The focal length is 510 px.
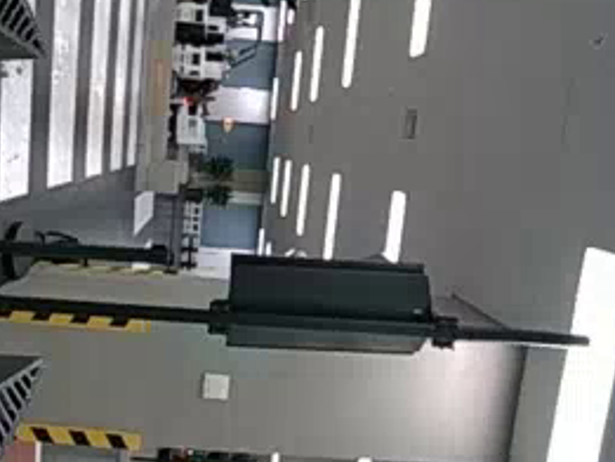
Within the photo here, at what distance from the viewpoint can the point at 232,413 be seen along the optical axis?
257.3 centimetres

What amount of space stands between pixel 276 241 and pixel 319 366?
791.8cm

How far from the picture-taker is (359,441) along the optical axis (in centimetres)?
271.3

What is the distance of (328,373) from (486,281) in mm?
1162

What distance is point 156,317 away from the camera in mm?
1663

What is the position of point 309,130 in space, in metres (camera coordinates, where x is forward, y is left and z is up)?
(8.586, -0.018, 1.682)

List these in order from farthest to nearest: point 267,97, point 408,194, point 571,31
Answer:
point 267,97 → point 408,194 → point 571,31

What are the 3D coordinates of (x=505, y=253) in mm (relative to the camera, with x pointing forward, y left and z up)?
(2997, -1071, -119)

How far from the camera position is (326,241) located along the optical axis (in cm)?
693.2

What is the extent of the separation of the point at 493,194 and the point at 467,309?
702mm

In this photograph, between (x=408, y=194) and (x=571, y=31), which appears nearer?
(x=571, y=31)

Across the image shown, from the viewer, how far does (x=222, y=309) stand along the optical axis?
1.736 metres

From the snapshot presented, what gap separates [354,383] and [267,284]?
3.621 ft

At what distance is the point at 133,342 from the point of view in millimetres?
2421

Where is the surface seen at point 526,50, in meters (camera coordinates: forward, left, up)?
(2.938, -1.184, 0.991)

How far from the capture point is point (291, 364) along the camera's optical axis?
258.5 centimetres

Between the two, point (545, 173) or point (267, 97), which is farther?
point (267, 97)

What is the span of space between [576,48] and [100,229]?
392.6 centimetres

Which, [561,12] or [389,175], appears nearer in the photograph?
[561,12]

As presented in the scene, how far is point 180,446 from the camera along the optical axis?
255.0 centimetres

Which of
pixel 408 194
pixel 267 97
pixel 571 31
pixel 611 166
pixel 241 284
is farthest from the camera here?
pixel 267 97

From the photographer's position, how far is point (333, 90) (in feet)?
24.172

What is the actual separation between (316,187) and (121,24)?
3.833 m
